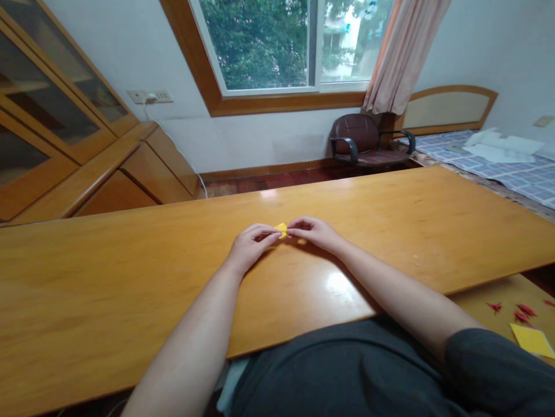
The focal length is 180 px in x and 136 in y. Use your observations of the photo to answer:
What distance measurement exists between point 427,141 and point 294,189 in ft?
5.571

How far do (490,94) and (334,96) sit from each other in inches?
58.66

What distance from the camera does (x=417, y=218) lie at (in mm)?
454

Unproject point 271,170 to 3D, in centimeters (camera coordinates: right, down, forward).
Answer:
(-5.2, -52.5, 190.2)

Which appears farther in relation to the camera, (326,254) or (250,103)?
(250,103)

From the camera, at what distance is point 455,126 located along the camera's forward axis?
1.598m

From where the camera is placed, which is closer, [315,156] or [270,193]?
[270,193]

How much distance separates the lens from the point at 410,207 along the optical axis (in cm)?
49.0

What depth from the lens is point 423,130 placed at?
156.0cm

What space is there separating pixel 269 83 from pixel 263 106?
4154 millimetres

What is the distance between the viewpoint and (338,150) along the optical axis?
5.121ft

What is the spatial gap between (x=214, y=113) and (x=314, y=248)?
1641 millimetres

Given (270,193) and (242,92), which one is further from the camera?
(242,92)

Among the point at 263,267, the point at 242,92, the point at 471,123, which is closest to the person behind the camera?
the point at 263,267

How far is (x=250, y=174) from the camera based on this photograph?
1.956 meters

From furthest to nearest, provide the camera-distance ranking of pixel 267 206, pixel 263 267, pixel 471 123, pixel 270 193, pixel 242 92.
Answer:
pixel 471 123 > pixel 242 92 > pixel 270 193 > pixel 267 206 > pixel 263 267

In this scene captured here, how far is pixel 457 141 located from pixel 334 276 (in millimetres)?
2120

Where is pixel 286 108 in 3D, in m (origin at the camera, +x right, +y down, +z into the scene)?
(0.081, -1.086, 1.472)

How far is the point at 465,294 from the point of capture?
1.695 ft

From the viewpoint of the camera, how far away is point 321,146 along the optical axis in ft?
5.931

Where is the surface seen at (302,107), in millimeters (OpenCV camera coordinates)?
(214, -1105, 1468)

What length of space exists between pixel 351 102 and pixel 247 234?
1793 mm

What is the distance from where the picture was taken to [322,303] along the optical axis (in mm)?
321
